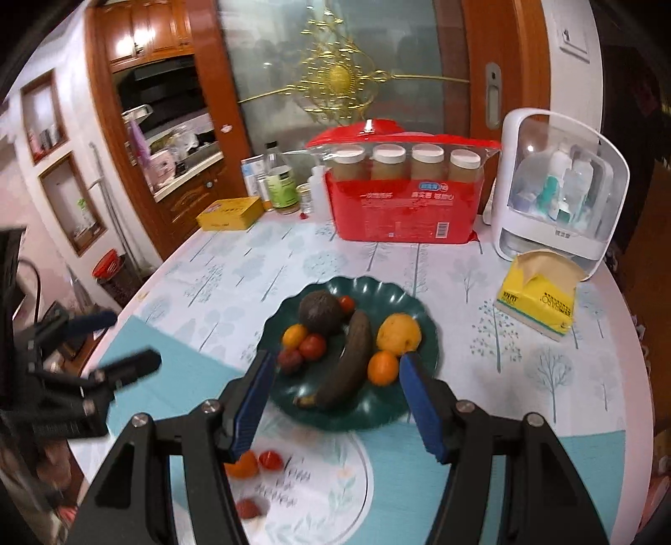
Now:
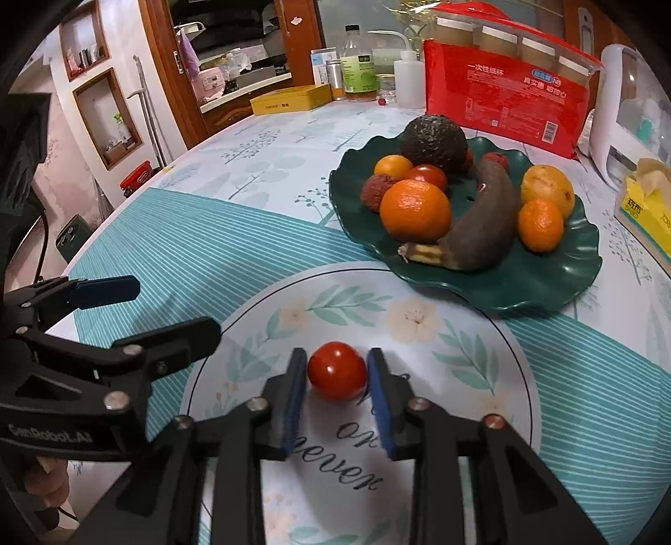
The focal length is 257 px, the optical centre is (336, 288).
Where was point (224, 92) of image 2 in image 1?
[175, 176]
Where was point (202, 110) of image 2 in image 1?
[157, 199]
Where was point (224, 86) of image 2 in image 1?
[174, 169]
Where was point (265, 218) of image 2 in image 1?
[226, 371]
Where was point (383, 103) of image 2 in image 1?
[304, 216]
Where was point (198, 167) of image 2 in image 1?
[168, 303]
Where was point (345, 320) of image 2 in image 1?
[273, 436]
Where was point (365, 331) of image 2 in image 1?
[283, 440]
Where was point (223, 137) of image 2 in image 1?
[181, 261]
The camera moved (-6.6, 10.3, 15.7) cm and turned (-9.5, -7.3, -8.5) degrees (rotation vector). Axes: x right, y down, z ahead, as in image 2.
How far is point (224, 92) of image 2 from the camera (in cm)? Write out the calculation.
Match in image 1: (175, 176)
Lens distortion: too large to triangulate
Estimated depth ≈ 102.9 cm
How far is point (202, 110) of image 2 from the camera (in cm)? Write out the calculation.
Match in image 1: (157, 199)
Lens distortion: too large to triangulate
Estimated depth ≈ 92.5 cm
